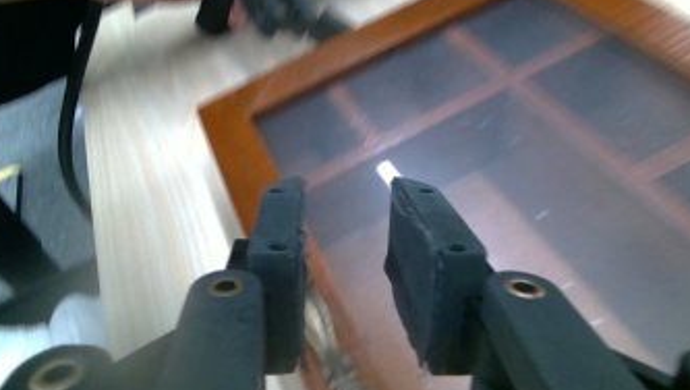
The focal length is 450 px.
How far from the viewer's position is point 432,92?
0.22 meters

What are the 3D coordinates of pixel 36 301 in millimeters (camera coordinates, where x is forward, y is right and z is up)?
(412, -299, -104)

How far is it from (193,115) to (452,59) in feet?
0.59

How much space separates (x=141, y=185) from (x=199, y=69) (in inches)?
4.30

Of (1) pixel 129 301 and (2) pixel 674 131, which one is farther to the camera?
(1) pixel 129 301

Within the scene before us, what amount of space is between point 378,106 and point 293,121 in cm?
4.1

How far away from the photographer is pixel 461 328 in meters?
0.08

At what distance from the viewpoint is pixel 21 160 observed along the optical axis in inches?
55.47

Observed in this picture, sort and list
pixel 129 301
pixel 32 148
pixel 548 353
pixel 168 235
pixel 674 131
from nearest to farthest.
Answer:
pixel 548 353
pixel 674 131
pixel 129 301
pixel 168 235
pixel 32 148

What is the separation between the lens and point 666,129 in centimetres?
19.7

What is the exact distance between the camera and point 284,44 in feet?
1.09

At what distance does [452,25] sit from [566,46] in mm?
55

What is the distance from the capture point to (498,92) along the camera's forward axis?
8.56 inches

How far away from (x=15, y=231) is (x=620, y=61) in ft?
1.65

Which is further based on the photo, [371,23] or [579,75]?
[371,23]

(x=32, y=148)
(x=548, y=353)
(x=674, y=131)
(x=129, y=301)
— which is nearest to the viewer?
(x=548, y=353)

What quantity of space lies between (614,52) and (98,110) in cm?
33.7

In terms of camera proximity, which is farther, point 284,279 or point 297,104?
point 297,104

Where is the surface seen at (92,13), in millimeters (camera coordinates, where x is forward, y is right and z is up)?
(331, -197, 141)

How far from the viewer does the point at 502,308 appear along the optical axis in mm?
67

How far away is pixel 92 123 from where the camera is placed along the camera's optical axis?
0.33 metres

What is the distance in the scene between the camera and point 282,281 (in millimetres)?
76

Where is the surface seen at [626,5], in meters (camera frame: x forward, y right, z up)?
(0.219, 0.131, 0.089)
